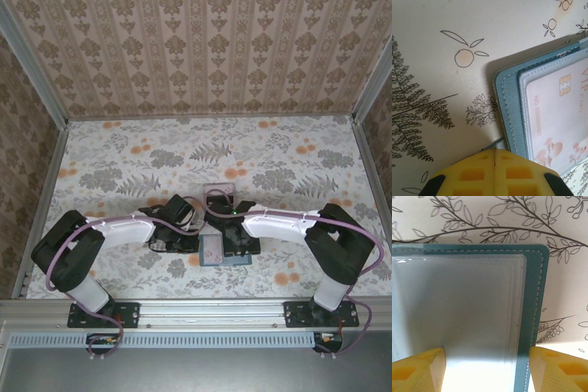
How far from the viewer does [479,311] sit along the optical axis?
8.7cm

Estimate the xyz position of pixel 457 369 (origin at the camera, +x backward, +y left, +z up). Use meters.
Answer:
(-0.102, 0.021, -0.048)

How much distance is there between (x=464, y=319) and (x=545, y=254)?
0.055m

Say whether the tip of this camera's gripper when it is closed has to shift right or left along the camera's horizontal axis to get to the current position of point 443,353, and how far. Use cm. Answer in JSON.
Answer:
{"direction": "left", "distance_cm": 2.5}

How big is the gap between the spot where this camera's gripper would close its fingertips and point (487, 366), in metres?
0.014

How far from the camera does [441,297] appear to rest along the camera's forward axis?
8.2cm

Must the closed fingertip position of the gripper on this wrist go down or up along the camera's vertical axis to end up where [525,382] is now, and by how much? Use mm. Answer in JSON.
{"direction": "down", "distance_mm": 25}

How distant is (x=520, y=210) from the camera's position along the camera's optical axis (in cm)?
7.4

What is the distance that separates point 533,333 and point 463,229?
70 millimetres

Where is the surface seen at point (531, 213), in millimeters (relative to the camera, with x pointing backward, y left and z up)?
(-75, -19, 38)

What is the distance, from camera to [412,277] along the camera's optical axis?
7.7cm

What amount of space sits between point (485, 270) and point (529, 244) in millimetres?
25

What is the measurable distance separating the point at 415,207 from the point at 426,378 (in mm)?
74

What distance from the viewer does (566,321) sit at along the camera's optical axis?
10.0 cm

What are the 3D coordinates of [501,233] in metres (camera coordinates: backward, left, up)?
(-0.077, -0.006, 0.029)

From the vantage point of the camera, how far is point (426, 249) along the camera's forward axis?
0.073 m

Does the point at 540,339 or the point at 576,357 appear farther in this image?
the point at 540,339

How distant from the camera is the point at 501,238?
7.7 centimetres

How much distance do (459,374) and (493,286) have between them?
0.209 feet

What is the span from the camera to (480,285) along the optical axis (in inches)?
3.21

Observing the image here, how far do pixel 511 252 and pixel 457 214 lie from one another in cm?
3.0

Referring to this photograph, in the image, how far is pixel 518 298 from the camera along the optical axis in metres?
0.086

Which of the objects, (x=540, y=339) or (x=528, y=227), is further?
(x=540, y=339)

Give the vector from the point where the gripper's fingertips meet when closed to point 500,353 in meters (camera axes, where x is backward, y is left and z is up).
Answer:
(-0.005, -0.008, -0.001)
